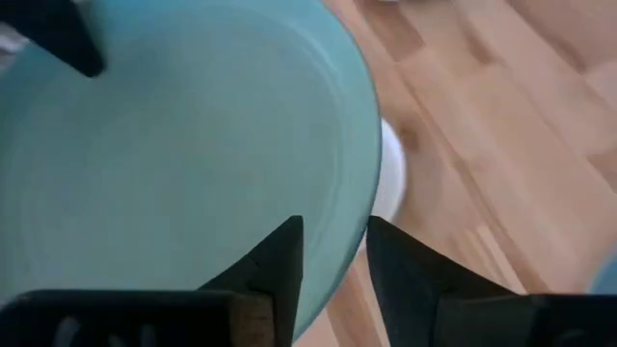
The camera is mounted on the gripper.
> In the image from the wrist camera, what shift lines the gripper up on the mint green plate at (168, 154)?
left: 87 mm / up: 9 mm
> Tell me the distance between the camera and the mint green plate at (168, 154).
167 mm
